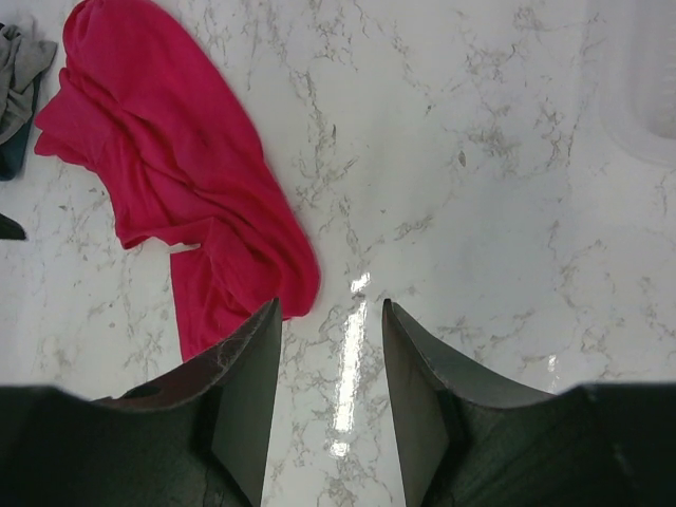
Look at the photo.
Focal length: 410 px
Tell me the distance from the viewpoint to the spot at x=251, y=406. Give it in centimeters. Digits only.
9.6

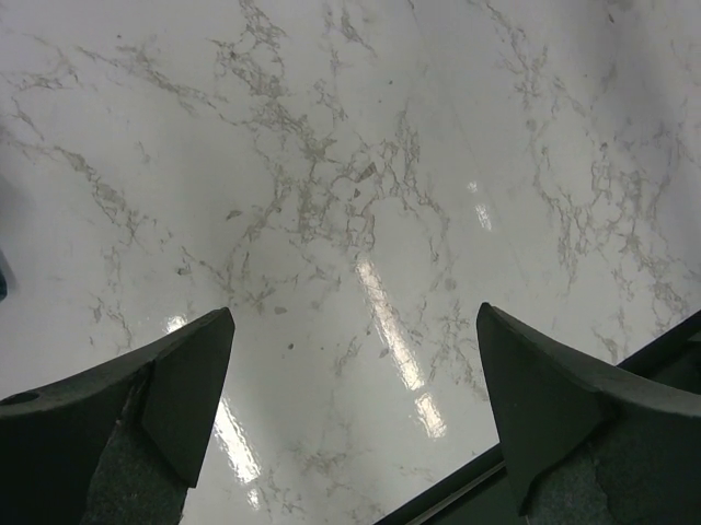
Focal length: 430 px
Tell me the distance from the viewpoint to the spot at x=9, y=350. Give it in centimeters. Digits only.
32.0

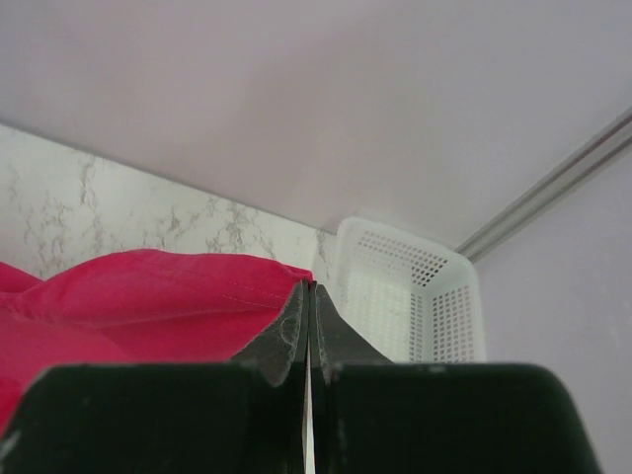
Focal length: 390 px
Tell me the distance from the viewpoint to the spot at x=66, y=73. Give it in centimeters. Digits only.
54.9

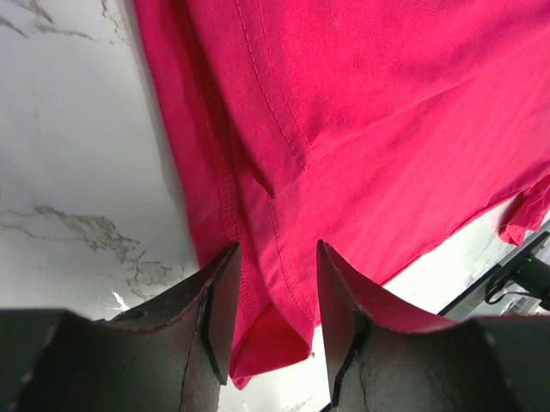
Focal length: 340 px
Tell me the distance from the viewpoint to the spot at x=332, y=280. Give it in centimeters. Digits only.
9.9

